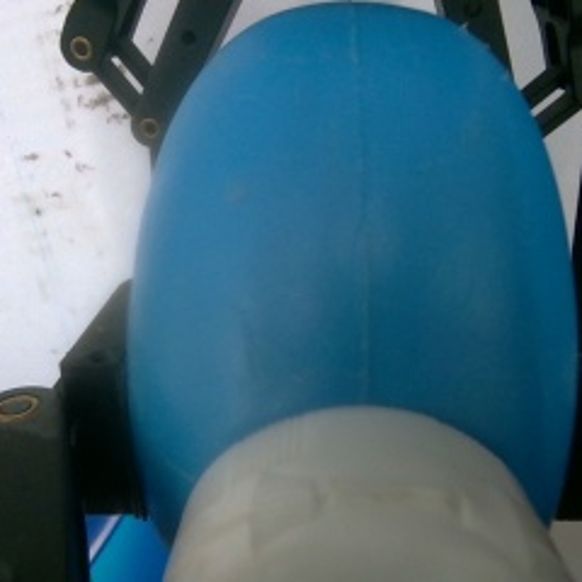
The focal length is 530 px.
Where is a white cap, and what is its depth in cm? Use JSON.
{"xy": [357, 515], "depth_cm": 4.9}
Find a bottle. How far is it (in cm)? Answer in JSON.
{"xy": [357, 243], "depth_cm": 6.6}
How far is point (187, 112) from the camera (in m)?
0.08
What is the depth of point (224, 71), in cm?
7.6
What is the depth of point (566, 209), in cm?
26.6
